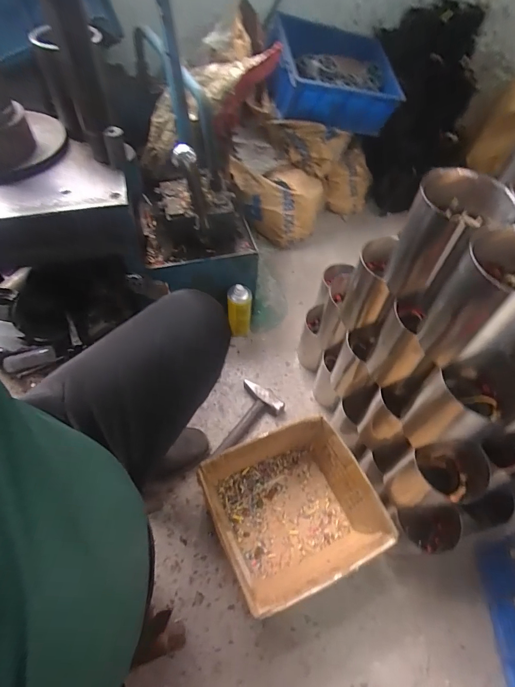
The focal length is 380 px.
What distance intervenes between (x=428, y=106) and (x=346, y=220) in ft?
1.42

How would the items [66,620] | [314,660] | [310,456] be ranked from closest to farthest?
1. [66,620]
2. [314,660]
3. [310,456]

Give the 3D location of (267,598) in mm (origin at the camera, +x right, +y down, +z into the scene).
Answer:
(17, 443, 660)

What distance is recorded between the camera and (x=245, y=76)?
0.84 meters

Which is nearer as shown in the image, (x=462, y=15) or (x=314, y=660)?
(x=314, y=660)

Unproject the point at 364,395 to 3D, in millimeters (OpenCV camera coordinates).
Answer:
(228, 110, 806)

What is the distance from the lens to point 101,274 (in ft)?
2.96

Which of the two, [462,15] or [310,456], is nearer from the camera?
[310,456]

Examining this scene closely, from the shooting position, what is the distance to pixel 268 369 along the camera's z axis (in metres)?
1.04

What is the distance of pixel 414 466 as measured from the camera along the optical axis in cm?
65.9

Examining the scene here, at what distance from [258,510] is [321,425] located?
237mm

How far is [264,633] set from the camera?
73.5 centimetres

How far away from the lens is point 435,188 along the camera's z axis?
56.4cm

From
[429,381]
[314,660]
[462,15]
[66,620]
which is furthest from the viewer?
[462,15]

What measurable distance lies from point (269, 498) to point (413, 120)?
130.3 cm

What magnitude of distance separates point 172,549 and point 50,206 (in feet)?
2.42

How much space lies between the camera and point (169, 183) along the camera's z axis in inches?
36.92

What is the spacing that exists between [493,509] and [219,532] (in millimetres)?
526

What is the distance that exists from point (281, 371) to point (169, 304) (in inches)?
20.69

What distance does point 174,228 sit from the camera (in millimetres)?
919

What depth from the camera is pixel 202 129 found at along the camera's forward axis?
0.90m

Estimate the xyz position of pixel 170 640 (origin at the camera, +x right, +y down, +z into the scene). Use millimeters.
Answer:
(-160, 546, 699)

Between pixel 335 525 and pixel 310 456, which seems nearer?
pixel 335 525
